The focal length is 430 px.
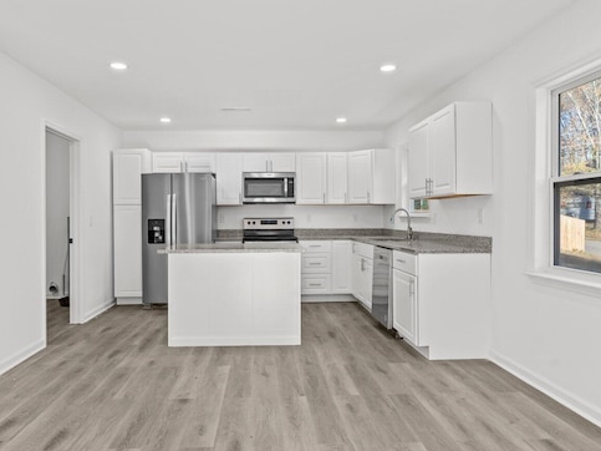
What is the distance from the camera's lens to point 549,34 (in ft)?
9.60

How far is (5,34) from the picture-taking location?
2.86 metres

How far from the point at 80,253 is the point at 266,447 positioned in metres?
3.46

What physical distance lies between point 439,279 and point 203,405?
84.3 inches

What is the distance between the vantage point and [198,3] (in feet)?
8.30

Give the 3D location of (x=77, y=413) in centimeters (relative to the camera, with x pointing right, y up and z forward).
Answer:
(-134, -113, 249)

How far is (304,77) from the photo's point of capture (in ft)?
12.9

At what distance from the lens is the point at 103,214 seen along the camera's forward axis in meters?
5.27

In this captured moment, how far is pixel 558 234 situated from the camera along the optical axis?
304 centimetres

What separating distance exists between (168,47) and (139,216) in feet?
9.59

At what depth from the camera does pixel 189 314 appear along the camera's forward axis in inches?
152

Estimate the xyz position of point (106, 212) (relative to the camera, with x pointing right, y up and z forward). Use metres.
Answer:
(-2.51, 0.17, 5.36)

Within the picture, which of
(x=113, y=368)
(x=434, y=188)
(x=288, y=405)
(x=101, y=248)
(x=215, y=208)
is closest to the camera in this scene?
(x=288, y=405)

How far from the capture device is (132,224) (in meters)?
5.55

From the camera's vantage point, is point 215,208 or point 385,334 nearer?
point 385,334

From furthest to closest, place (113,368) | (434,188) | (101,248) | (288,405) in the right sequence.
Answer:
(101,248)
(434,188)
(113,368)
(288,405)

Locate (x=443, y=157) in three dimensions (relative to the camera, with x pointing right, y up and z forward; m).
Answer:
(1.25, 0.60, 3.83)

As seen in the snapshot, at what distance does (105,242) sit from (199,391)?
10.5ft

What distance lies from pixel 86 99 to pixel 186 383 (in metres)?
3.25

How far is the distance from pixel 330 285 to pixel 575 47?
4.03m

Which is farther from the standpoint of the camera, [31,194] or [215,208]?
[215,208]

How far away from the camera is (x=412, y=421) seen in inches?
97.3

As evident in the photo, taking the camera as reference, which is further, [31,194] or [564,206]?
[31,194]
